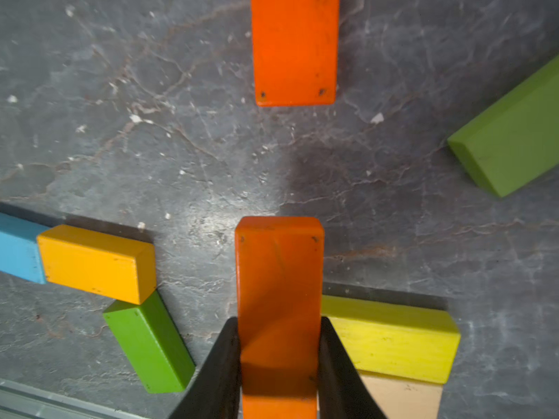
the yellow block at [96, 262] end-to-end length = 6.4 cm.
more distant: the lime green block at [543, 141] or the yellow block at [96, 262] = The yellow block.
